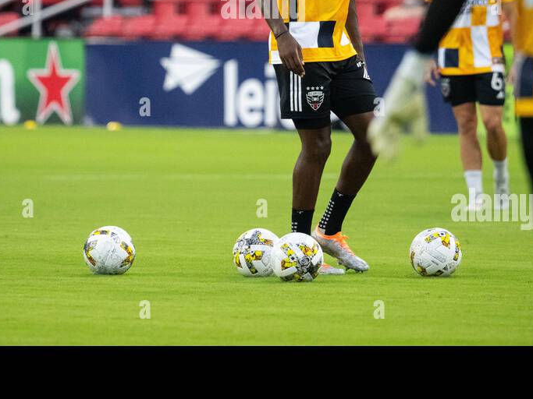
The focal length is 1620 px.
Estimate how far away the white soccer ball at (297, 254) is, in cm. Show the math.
Endpoints: (271, 256), (323, 256)
True size: about 30.2 cm
Size in pixels = 323 - 271 = 52 px
Distance from the camera = focal length * true size / size in pixels = 1620 * 30.2 / 52 = 940.8 cm
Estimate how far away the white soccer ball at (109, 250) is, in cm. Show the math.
Endpoints: (82, 250), (135, 250)
True size: about 31.3 cm
Size in pixels = 135 - 82 = 53 px
Distance from the camera = focal length * true size / size in pixels = 1620 * 31.3 / 53 = 956.7 cm
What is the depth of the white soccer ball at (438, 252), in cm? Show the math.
Endpoints: (408, 252), (462, 252)
True size: about 31.4 cm
Size in pixels = 462 - 408 = 54 px
Distance from the camera = focal length * true size / size in pixels = 1620 * 31.4 / 54 = 942.0 cm
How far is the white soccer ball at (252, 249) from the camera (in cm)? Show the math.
Endpoints: (255, 228), (255, 277)
True size: about 28.9 cm
Size in pixels = 277 - 228 = 49 px
Distance from the camera = focal length * true size / size in pixels = 1620 * 28.9 / 49 = 955.5 cm
